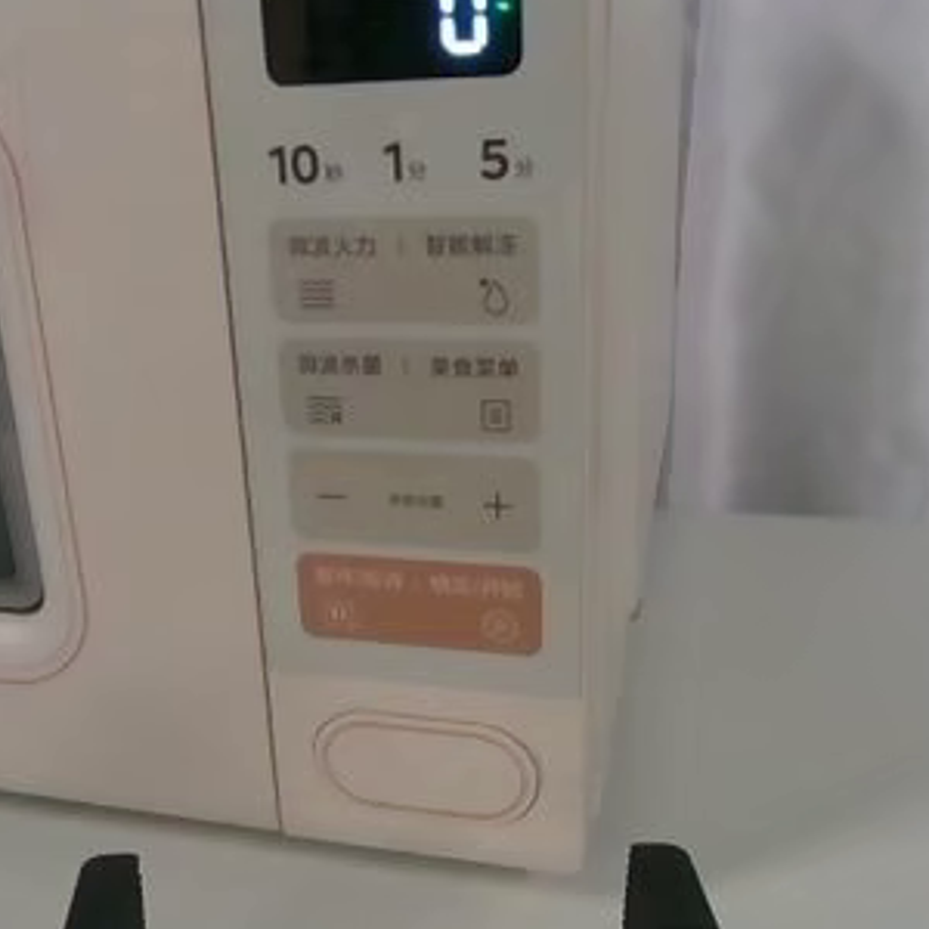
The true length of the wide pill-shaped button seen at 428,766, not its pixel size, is 6cm.
